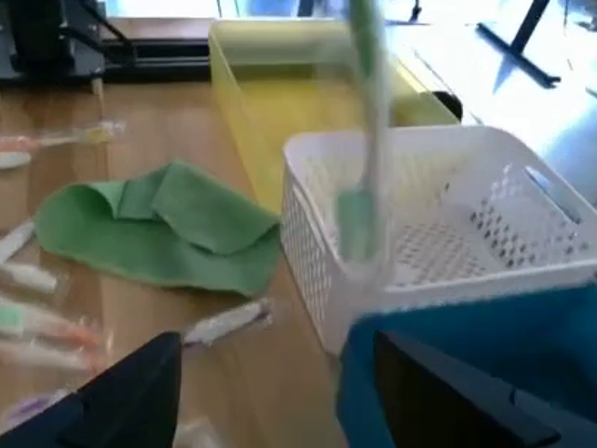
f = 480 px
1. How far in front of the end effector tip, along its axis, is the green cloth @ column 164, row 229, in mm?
about 266 millimeters
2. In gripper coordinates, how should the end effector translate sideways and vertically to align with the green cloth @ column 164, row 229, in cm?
left by 7.1 centimeters and down by 5.0 centimeters
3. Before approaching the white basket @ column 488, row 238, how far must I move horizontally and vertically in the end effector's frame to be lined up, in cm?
right by 19.4 centimeters and down by 6.2 centimeters
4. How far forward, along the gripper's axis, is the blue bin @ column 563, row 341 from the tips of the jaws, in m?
about 0.184 meters
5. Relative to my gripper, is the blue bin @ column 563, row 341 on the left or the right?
right
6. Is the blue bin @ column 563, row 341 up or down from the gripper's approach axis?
down
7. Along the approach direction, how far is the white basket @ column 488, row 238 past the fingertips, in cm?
about 28.3 centimeters
